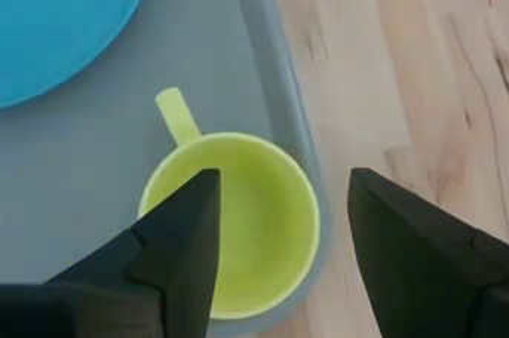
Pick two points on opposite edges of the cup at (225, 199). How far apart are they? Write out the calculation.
Real span: about 11.1 cm
Endpoints: (159, 106), (292, 292)
Span in pixels = sqrt((292 - 159)^2 + (292 - 106)^2) = 229 px
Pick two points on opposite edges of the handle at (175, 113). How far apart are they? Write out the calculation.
Real span: about 3.0 cm
Endpoints: (164, 89), (189, 142)
Span in pixels = sqrt((189 - 164)^2 + (142 - 89)^2) = 59 px
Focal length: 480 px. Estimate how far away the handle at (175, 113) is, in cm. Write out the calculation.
Depth = focal length * real span / span in pixels = 480 * 3.0 / 59 = 24.4 cm
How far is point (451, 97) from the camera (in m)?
0.344
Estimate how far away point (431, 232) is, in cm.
7.4
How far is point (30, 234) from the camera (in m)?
0.307
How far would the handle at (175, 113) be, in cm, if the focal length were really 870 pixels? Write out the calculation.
Depth = focal length * real span / span in pixels = 870 * 3.0 / 59 = 44.2 cm
